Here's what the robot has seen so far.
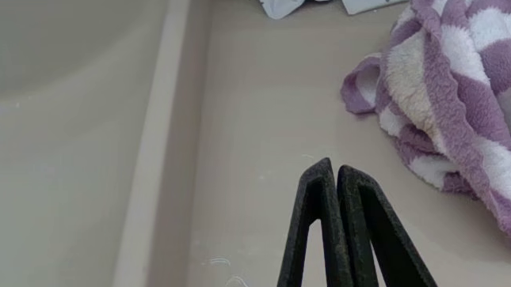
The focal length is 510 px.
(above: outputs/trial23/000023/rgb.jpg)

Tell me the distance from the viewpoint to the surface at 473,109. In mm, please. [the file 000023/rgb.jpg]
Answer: roughly 269 millimeters
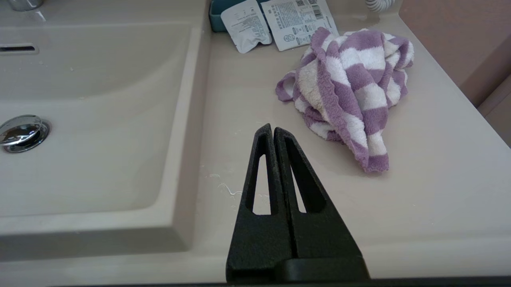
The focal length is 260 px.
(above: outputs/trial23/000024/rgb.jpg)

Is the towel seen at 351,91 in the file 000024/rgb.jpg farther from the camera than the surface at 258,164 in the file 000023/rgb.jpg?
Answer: no
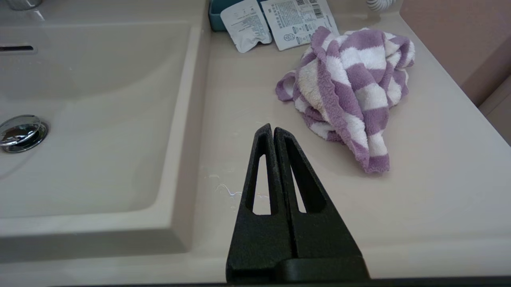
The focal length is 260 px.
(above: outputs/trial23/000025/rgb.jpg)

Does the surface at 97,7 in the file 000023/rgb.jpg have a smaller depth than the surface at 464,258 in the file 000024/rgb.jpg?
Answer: no
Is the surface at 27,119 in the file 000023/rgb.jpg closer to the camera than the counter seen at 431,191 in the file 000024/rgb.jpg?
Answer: no
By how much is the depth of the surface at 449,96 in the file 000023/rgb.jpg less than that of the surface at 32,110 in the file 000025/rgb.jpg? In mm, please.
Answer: 173 millimeters
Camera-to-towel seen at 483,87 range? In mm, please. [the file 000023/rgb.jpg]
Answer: roughly 269 millimeters
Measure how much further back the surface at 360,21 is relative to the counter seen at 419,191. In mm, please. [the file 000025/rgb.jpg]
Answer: roughly 180 millimeters
